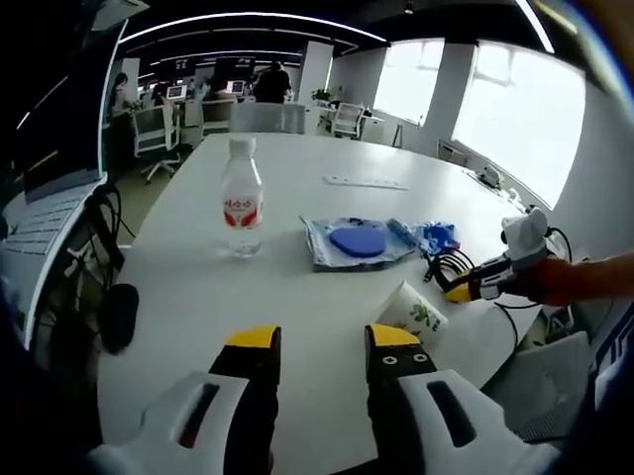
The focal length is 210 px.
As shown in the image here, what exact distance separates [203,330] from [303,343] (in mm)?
122

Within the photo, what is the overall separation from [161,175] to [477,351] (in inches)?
117.06

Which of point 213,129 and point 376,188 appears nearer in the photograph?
point 376,188

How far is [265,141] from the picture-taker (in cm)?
83.0

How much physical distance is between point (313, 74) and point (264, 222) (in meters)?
6.00

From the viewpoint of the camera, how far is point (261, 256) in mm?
314

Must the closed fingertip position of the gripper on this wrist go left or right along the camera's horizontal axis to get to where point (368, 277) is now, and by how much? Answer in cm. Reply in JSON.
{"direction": "right", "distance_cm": 7.2}

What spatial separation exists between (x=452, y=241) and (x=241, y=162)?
1.527ft

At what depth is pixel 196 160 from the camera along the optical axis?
1.878 ft

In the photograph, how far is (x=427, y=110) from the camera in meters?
2.63

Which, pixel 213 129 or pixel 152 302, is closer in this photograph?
pixel 152 302

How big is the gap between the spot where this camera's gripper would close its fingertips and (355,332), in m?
0.14

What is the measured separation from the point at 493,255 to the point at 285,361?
58.4 centimetres

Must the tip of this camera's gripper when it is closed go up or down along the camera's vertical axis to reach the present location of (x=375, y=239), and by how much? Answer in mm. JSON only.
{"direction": "up", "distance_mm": 43}

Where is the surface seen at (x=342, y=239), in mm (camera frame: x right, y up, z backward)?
(32, -7, -363)

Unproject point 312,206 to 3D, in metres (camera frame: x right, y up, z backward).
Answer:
(-0.024, 0.065, -0.455)

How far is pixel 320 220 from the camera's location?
1.290ft

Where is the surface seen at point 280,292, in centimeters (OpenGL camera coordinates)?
(-5.7, -7.6, -27.1)

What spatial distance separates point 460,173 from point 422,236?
1175 millimetres

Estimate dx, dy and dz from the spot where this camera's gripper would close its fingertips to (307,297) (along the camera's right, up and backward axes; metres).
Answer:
(-0.019, -0.032, -0.149)

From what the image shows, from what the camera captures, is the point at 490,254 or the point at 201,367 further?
the point at 490,254

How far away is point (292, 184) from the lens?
523 mm

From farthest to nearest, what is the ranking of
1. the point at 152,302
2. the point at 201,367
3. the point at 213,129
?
the point at 213,129
the point at 152,302
the point at 201,367

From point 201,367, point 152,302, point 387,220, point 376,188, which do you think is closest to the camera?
point 201,367

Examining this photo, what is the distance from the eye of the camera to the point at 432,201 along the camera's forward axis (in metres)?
0.63

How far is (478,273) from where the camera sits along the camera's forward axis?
0.28 meters

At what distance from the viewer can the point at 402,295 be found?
22.1 cm
